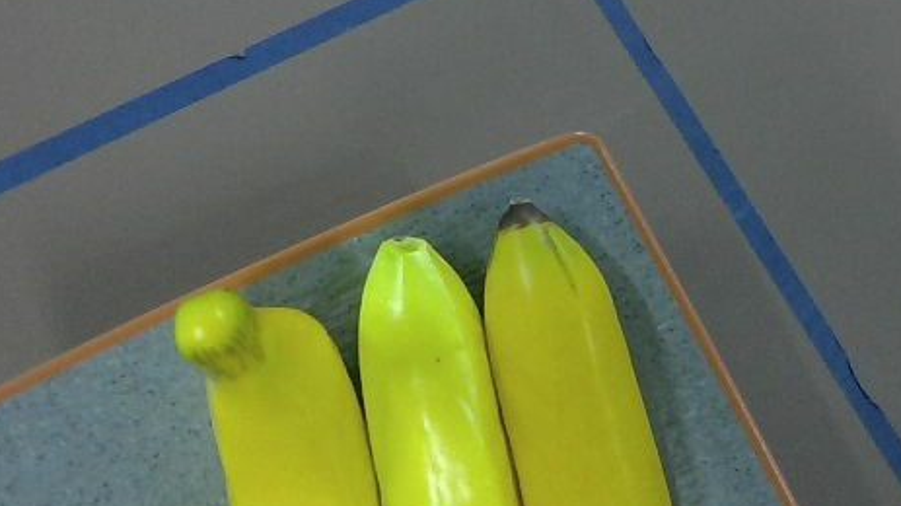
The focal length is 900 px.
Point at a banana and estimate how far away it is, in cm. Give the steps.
Location: (287, 421)
Edges: (225, 475), (365, 442)
Size in pixels = √((365 − 225)² + (475 − 442)²) = 144 px
True size ≈ 3.3 cm
Depth = focal length × true size / size in pixels = 900 × 3.3 / 144 = 20.6 cm
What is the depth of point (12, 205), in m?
0.290
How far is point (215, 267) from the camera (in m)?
0.301
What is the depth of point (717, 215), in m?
0.351
